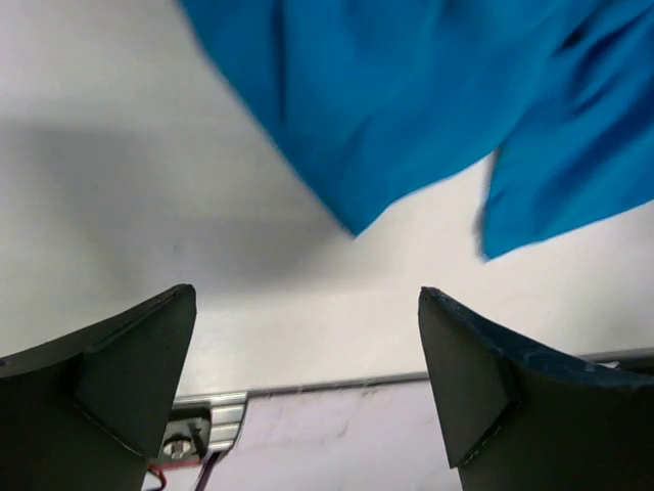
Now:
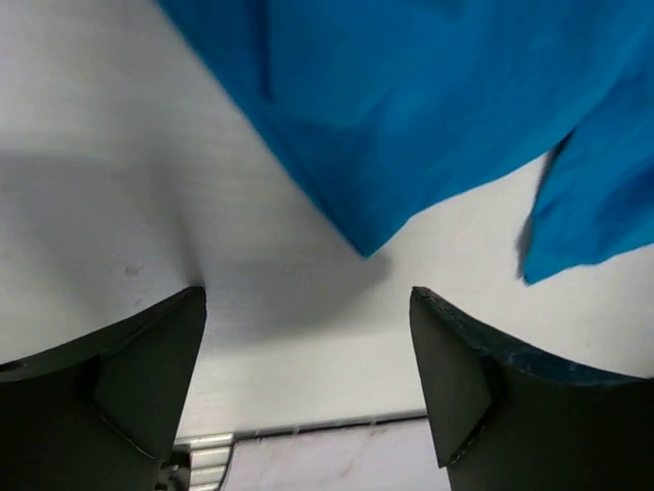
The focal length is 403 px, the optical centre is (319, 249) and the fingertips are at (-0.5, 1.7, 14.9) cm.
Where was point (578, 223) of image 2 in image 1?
[520, 209]
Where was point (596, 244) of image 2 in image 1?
[536, 227]
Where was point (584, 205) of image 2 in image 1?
[522, 195]
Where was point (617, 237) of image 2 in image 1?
[551, 221]
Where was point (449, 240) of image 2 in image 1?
[419, 223]
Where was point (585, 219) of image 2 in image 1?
[525, 206]
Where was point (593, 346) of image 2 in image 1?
[548, 317]
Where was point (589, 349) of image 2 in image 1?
[545, 320]
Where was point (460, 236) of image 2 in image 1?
[428, 220]
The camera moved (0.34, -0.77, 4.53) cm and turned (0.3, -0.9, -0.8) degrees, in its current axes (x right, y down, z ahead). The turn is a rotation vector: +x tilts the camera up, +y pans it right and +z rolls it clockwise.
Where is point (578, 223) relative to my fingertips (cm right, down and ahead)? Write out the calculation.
Match in image 1: (520, 209)
Lens distortion: small
Corrected for the turn = (520, 209) rotated by (-0.3, 0.9, 0.8) degrees = (528, 214)
Disparity in x = 528 - 578 = -50 px
Pixels from centre = 528 - 319 = 209 px
Depth = (focal length * move right - pixels from centre * move ahead) / disparity = (403 * 0.34 - 209 * 4.53) / (-50) = (137.02 - 946.77) / (-50) = -809.75 / (-50) = 16.2 cm
Right of the camera: about 10.6 cm
Down from the camera: about -1.1 cm
From the fingertips = (right, down, depth) - fingertips = (10.6, -1.1, 16.2) - (-0.5, 1.7, 14.9) = (11.1, -2.8, 1.3) cm
Between the fingers? no
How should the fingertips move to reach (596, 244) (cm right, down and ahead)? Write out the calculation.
Match in image 1: (536, 227)
Lens distortion: small
Corrected for the turn = (536, 227) rotated by (-0.3, 0.9, 0.8) degrees = (544, 232)
Disparity in x = 544 - 596 = -52 px
Pixels from centre = 544 - 319 = 225 px
Depth = (focal length * move right - pixels from centre * move ahead) / disparity = (403 * 0.34 - 225 * 4.53) / (-52) = (137.02 - 1019.25) / (-52) = -882.23 / (-52) = 17.0 cm
Right of the camera: about 11.9 cm
Down from the camera: about -0.2 cm
From the fingertips = (right, down, depth) - fingertips = (11.9, -0.2, 17.0) - (-0.5, 1.7, 14.9) = (12.4, -1.9, 2.1) cm
Between the fingers? no
